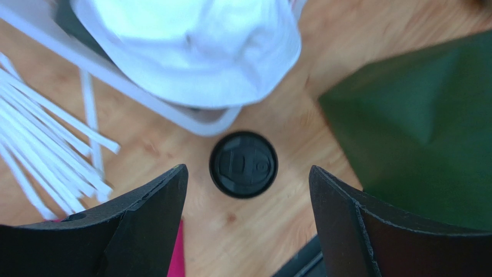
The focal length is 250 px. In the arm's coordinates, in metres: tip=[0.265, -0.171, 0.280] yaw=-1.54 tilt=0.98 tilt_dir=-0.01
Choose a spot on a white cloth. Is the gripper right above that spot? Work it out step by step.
White cloth: pixel (207, 52)
Where the gripper would land: (241, 169)
Offset right in the picture ~ -0.037 m
Offset up in the picture ~ 0.114 m
Picture right, in the arm's axes = (cos(yaw), sin(yaw)) = (cos(-1.54), sin(-1.54)) = (0.031, -1.000)
Picture up, in the arm's axes = (-sin(yaw), cos(yaw)) = (1.000, 0.031)
Move = offset right * picture right + offset up * picture up = -0.037 * (0.031, -1.000) + 0.114 * (1.000, 0.031) = (0.113, 0.041) m
New position = tip + move = (0.265, -0.171) + (0.113, 0.041) = (0.378, -0.130) m
Distance to move = sqrt(0.113**2 + 0.041**2) = 0.120 m
Lined up (within 0.02 m)? 0.120 >= 0.02, so no
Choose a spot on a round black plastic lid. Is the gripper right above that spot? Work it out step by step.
Round black plastic lid: pixel (243, 158)
Where the gripper would land: (241, 169)
Offset right in the picture ~ 0.003 m
Offset up in the picture ~ 0.014 m
Picture right, in the arm's axes = (cos(yaw), sin(yaw)) = (cos(-1.54), sin(-1.54)) = (0.031, -1.000)
Picture up, in the arm's axes = (-sin(yaw), cos(yaw)) = (1.000, 0.031)
Move = offset right * picture right + offset up * picture up = 0.003 * (0.031, -1.000) + 0.014 * (1.000, 0.031) = (0.014, -0.003) m
New position = tip + move = (0.265, -0.171) + (0.014, -0.003) = (0.279, -0.174) m
Distance to move = sqrt(0.014**2 + (-0.003)**2) = 0.014 m
Lined up (within 0.02 m)? 0.014 < 0.02, so yes
